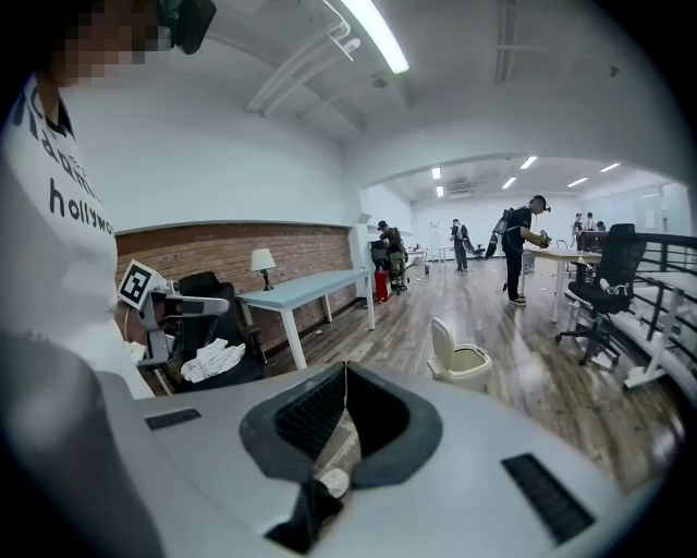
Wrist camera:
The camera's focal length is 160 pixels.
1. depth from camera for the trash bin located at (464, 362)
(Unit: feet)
2.6
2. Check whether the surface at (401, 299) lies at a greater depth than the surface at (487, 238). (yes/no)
No.
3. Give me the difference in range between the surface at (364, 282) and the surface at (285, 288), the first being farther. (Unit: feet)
5.4
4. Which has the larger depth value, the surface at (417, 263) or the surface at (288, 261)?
surface at (417, 263)
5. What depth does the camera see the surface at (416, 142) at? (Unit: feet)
6.6
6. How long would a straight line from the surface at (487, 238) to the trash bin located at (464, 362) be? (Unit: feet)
21.9
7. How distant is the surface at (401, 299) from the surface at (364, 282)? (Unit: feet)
2.4
